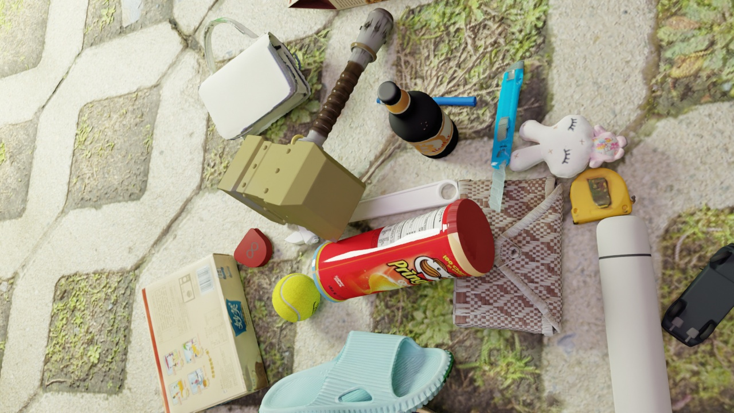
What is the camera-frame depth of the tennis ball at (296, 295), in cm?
72.1
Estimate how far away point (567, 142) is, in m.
0.587
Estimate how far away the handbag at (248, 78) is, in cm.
80.3
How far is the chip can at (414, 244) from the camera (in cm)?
63.3
